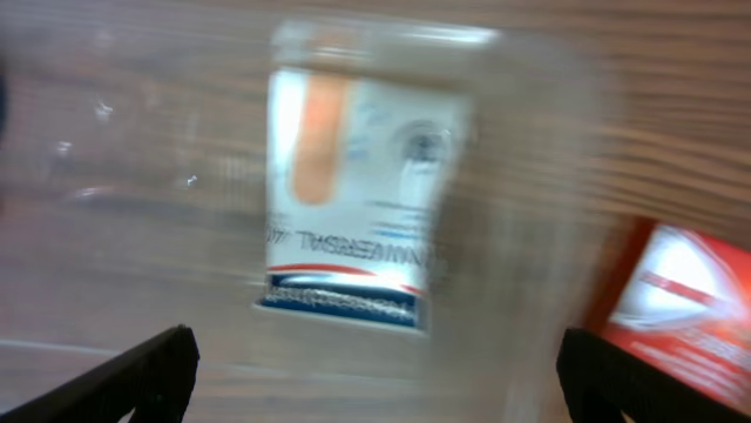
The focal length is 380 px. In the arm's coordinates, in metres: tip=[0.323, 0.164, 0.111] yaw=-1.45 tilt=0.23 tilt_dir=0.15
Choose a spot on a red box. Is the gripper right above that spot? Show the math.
Red box: at (669, 306)
Where the gripper would land: (373, 258)
Error right in the picture ~ 0.142 m
Error up in the picture ~ -0.027 m
Picture right, in the arm's axes = (cos(yaw), sin(yaw)) = (cos(-1.45), sin(-1.45)) = (0.121, -0.993)
Picture up, in the arm's axes = (-sin(yaw), cos(yaw)) = (0.993, 0.121)
Move = error right * picture right + error up * picture up = 0.142 * (0.121, -0.993) + (-0.027) * (0.993, 0.121) = (-0.010, -0.144) m
New position = tip + move = (0.323, 0.164) + (-0.010, -0.144) = (0.313, 0.020) m
Distance to move = sqrt((-0.010)**2 + (-0.144)**2) = 0.144 m
Lined up (within 0.02 m)? 0.144 >= 0.02, so no
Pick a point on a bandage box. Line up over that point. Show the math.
Bandage box: at (352, 200)
Where the gripper would land: (373, 258)
Error right in the picture ~ -0.009 m
Error up in the picture ~ 0.024 m
Picture right, in the arm's axes = (cos(yaw), sin(yaw)) = (cos(-1.45), sin(-1.45)) = (0.121, -0.993)
Picture up, in the arm's axes = (-sin(yaw), cos(yaw)) = (0.993, 0.121)
Move = error right * picture right + error up * picture up = -0.009 * (0.121, -0.993) + 0.024 * (0.993, 0.121) = (0.023, 0.012) m
New position = tip + move = (0.323, 0.164) + (0.023, 0.012) = (0.346, 0.176) m
Distance to move = sqrt(0.023**2 + 0.012**2) = 0.026 m
Already lined up (within 0.02 m)? 0.026 >= 0.02, so no
